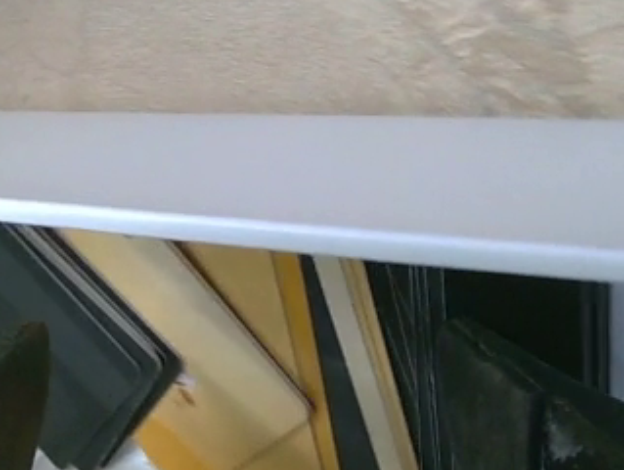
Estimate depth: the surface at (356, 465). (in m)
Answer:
0.173 m
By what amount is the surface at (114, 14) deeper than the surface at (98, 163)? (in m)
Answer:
0.054 m
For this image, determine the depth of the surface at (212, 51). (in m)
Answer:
0.166 m
